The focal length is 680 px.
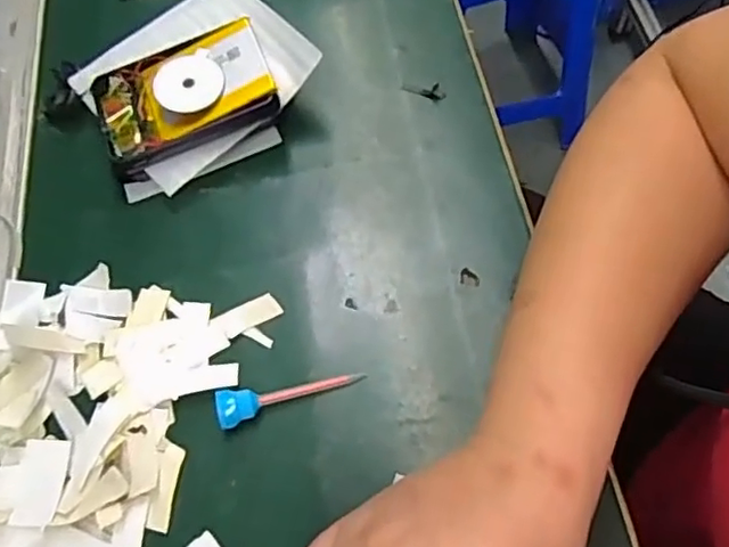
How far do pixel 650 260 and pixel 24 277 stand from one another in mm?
339

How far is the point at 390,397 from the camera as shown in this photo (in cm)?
34.9

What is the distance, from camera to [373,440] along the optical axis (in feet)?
1.116

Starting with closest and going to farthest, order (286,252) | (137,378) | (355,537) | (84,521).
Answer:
(355,537)
(84,521)
(137,378)
(286,252)

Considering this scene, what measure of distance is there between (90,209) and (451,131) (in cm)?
22.9

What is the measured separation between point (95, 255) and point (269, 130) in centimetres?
12.9

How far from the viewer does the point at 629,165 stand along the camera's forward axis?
0.300 metres

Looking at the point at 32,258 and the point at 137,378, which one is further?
the point at 32,258

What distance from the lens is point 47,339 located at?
1.191ft

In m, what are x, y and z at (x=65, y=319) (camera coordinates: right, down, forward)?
(-0.163, 0.025, 0.378)

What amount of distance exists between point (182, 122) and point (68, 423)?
0.177 m

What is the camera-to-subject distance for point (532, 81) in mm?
1439

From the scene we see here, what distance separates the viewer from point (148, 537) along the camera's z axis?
324 mm

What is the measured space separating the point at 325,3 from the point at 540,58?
1.077 m

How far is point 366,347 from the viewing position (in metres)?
0.363

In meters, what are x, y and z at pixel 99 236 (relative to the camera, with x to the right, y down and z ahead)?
(-0.157, -0.022, 0.409)

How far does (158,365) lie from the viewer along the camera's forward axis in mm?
362

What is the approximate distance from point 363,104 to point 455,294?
0.489 feet

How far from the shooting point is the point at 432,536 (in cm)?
23.9

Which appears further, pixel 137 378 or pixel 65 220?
pixel 65 220

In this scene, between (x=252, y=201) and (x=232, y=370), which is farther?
(x=252, y=201)

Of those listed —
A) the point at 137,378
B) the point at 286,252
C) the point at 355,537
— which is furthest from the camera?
the point at 286,252

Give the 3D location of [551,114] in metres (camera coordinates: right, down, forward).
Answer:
(0.331, -0.280, 1.180)
